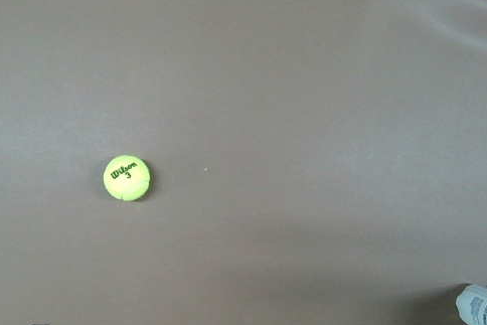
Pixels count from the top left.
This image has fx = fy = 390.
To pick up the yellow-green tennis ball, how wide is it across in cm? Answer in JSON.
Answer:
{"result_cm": 6.6}
